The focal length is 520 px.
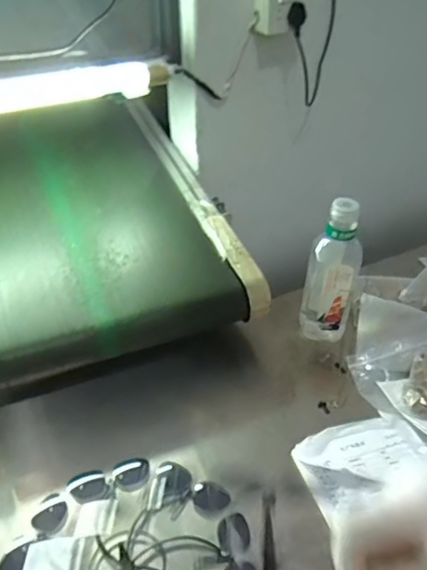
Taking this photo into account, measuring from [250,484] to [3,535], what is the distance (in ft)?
0.997

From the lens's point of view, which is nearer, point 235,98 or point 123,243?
point 123,243

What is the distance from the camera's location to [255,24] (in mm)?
893

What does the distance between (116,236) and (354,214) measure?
0.375 meters

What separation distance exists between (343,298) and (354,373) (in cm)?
11.9

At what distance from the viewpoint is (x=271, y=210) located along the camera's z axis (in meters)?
1.166

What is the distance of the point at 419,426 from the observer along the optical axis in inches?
27.93

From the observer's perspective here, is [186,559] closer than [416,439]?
Yes

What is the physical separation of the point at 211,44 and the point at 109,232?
1.198 ft

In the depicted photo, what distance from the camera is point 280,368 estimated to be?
828 millimetres

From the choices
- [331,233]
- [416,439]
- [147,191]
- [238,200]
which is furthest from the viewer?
[238,200]

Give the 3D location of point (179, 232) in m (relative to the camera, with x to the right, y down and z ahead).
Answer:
(-0.057, -0.087, 0.879)

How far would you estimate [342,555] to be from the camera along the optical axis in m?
0.298

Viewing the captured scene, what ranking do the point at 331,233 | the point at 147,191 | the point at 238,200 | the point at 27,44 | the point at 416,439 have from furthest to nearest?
the point at 27,44
the point at 238,200
the point at 147,191
the point at 331,233
the point at 416,439

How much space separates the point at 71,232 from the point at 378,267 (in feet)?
1.962

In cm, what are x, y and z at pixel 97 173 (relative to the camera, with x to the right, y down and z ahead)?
(-21.6, -20.7, 98.0)

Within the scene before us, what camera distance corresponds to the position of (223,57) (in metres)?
0.918

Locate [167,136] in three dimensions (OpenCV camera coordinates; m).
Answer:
(-0.094, -0.299, 1.062)

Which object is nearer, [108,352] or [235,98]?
[108,352]

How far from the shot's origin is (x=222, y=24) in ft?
2.905

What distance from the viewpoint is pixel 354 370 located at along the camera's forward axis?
0.808 m

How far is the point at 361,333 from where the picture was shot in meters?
0.844

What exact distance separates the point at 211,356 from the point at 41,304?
28.8 centimetres
